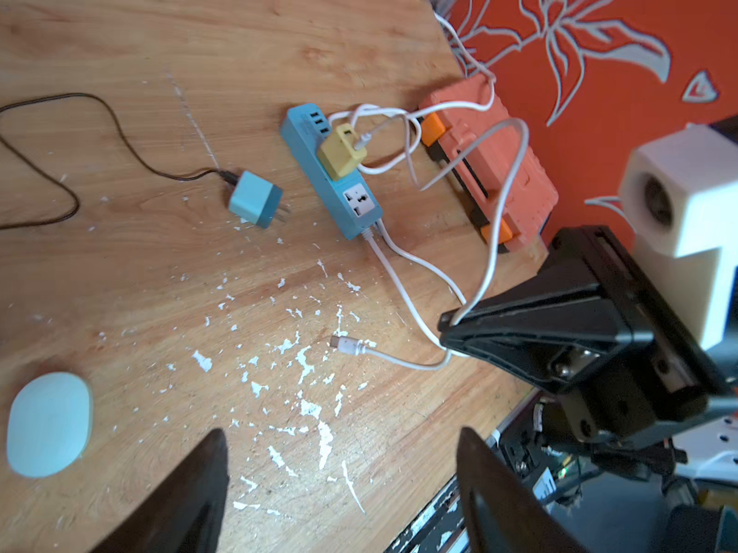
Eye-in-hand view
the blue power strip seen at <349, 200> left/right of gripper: right
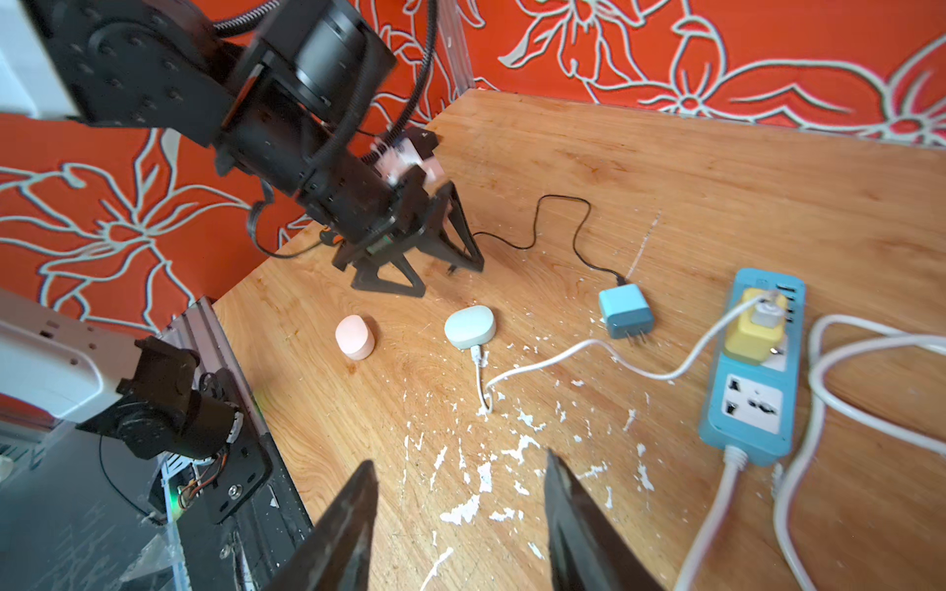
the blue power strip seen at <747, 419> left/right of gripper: right
